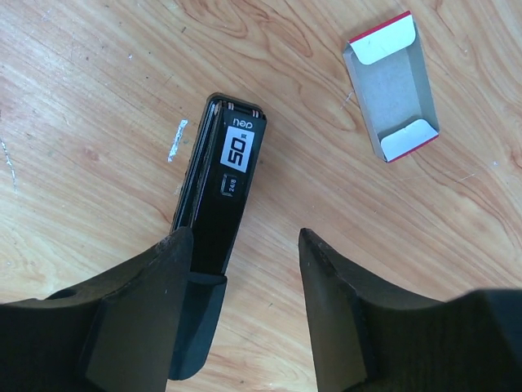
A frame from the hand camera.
Query: Measure how far the open cardboard tray located at (391, 85) is from the gripper's fingertips.
(A) 90 millimeters
(B) 127 millimeters
(C) 64 millimeters
Result: (B)
Query: The gripper must shift which way to line up with the pale strip located at (176, 140), left or right?
(A) left
(B) right
Result: (A)
Query: My fingers vs the black stapler located at (231, 176): how far apart, left to right?
Result: Left by 7 millimeters.
Query: What's the approach-axis offset to the pale strip located at (176, 140) from the fingertips?
(A) 128 millimeters
(B) 280 millimeters
(C) 59 millimeters
Result: (C)
